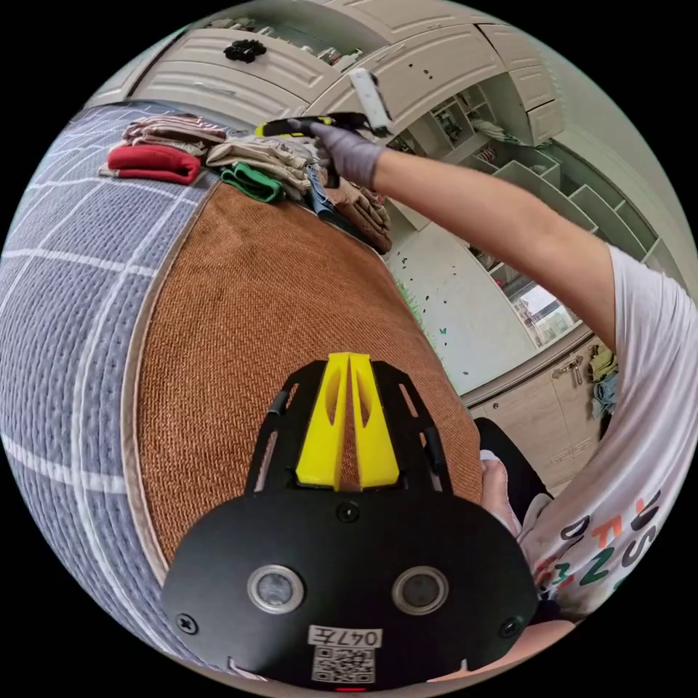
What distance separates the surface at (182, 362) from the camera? approximately 155 mm
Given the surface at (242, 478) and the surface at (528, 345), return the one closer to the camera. the surface at (242, 478)
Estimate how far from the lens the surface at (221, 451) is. approximately 143 mm
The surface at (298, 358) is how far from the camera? approximately 263 mm
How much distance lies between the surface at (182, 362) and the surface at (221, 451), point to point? approximately 91 mm
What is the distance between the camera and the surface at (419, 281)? approximately 1853 mm
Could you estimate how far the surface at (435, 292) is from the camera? approximately 1745 mm
